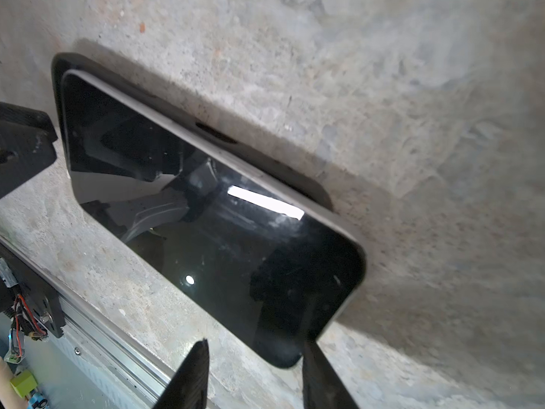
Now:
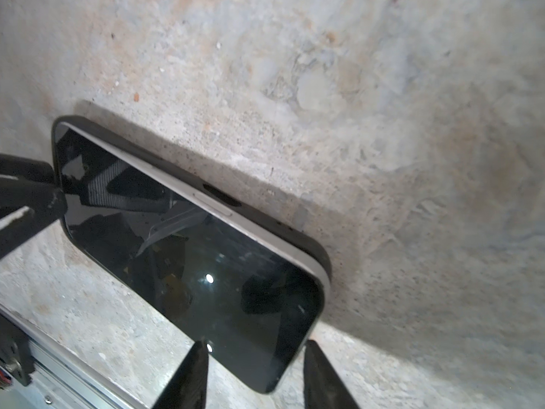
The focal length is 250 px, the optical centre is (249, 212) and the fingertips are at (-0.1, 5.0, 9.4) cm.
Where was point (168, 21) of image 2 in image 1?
out of view
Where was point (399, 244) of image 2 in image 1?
[442, 181]
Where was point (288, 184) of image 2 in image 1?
[308, 115]
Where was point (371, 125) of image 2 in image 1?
[416, 25]
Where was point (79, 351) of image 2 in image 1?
[102, 307]
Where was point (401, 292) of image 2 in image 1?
[440, 241]
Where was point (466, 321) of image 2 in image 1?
[523, 276]
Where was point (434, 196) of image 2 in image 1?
[495, 116]
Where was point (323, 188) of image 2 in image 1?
[350, 117]
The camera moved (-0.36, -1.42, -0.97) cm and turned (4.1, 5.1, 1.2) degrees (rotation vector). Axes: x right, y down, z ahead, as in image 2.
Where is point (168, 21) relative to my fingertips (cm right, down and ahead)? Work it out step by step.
In image 1: out of view, so can't triangulate
Depth ≈ 9.7 cm
Right of the camera ≈ -3.1 cm
Down from the camera ≈ -6.9 cm
From the fingertips = (right, down, depth) − fingertips = (-3.1, -6.9, 9.7) − (-0.1, 5.0, 9.4) = (-3.0, -11.9, 0.3) cm
Between the fingers? no
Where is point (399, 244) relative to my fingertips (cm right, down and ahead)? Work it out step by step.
In image 1: (442, 181)
Lens distortion: small, but non-square pixels can throw off triangulation
Depth ≈ 8.6 cm
Right of the camera = (x − centre x) × depth ÷ focal length = (399 − 249) × 8.6 ÷ 250 = 5.2 cm
Down from the camera = (y − centre y) × depth ÷ focal length = (244 − 212) × 8.6 ÷ 250 = 1.1 cm
From the fingertips = (right, down, depth) − fingertips = (5.2, 1.1, 8.6) − (-0.1, 5.0, 9.4) = (5.3, -3.9, -0.8) cm
Between the fingers? no
